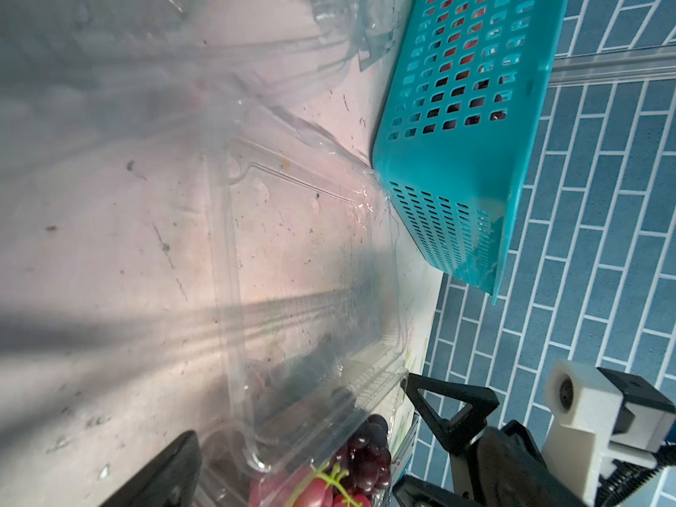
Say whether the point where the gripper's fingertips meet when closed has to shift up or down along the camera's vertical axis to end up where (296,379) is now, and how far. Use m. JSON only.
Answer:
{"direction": "down", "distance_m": 0.027}

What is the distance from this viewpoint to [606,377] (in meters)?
0.163

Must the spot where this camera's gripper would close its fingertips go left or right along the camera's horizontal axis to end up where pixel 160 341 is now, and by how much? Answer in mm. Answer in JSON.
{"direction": "left", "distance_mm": 70}

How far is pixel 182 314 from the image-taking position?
0.376 feet

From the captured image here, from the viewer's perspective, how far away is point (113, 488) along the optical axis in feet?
0.334

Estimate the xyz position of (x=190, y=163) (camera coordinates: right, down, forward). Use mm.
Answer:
(-55, -31, 109)

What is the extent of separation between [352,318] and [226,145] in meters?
0.173

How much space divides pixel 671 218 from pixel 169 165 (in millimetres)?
729

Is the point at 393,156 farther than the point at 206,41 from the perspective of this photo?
Yes

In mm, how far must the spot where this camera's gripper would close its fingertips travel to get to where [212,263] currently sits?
81

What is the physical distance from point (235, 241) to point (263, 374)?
0.079 meters

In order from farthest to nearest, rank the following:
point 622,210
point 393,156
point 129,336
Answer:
1. point 622,210
2. point 393,156
3. point 129,336

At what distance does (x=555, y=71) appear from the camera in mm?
553

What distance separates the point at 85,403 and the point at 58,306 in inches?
1.30

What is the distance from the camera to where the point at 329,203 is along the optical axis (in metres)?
0.191

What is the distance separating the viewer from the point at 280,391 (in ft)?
0.590

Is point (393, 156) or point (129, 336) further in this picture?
point (393, 156)

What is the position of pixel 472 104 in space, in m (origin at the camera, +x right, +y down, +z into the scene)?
(0.080, -0.082, 0.173)

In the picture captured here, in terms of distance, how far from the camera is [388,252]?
0.977 feet

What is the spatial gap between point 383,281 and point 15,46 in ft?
0.906

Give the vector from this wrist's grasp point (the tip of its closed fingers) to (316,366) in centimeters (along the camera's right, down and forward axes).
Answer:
(-1.8, 2.6, 12.1)

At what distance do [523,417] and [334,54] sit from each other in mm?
712

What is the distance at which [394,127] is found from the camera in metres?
0.211

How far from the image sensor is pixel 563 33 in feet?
1.583

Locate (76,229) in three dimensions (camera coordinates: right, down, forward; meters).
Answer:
(-0.076, -0.007, 0.083)

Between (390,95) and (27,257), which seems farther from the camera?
(390,95)

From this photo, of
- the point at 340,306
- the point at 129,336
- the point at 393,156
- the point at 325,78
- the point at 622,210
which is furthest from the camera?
the point at 622,210
